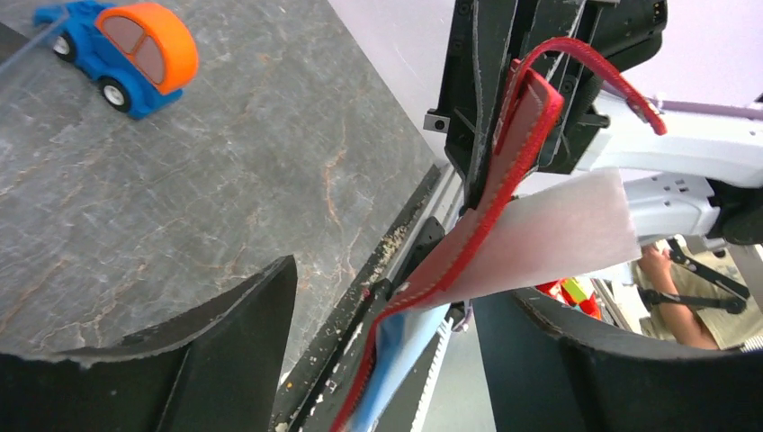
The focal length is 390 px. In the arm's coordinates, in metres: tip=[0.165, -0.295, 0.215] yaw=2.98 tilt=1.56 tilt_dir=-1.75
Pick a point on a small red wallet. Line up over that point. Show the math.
Small red wallet: pixel (534, 103)
Where the gripper would land: (170, 377)
Offset right in the image ≈ -0.022 m (measured parallel to the ground, though from here the point appears right of the landing spot)
Offset up in the image ≈ 0.006 m
Image right, in the arm's axes = (cos(yaw), sin(yaw)) = (cos(2.98), sin(2.98)) = (-0.987, 0.161)
Image up, in the arm's axes = (-sin(yaw), cos(yaw)) = (-0.161, -0.987)
Move = offset right × image right + offset up × image up = -0.022 × (-0.987, 0.161) + 0.006 × (-0.161, -0.987) = (0.021, -0.009) m
Target = tip + move = (0.165, -0.295) + (0.021, -0.009) = (0.186, -0.304) m
Length of the move = √(0.021² + (-0.009)²) = 0.023 m
Lined up already (within 0.02 m)? 0.023 ≥ 0.02, so no
